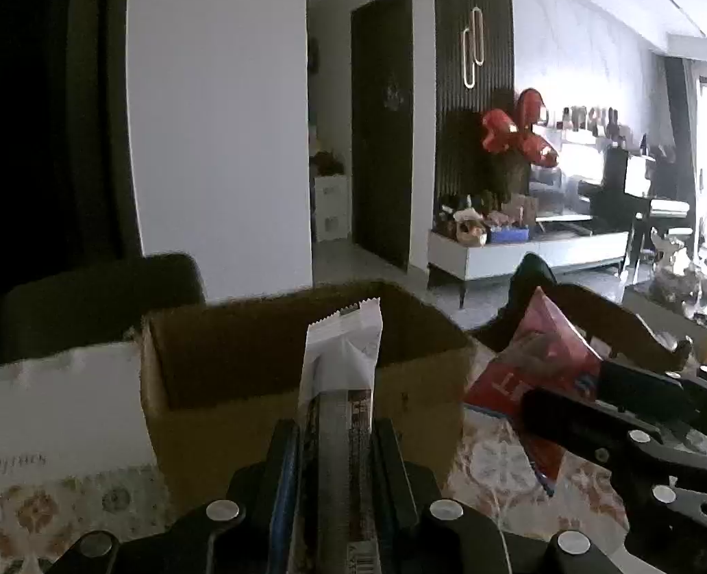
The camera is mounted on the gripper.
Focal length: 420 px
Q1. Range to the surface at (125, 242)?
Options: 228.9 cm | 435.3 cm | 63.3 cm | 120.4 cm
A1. 120.4 cm

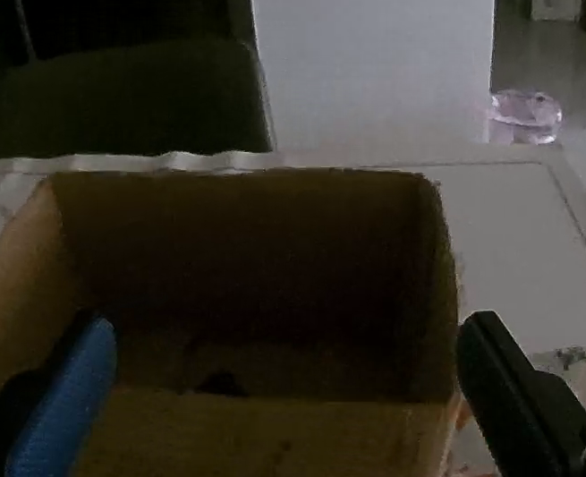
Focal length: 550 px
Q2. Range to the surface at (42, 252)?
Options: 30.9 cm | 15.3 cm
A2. 30.9 cm

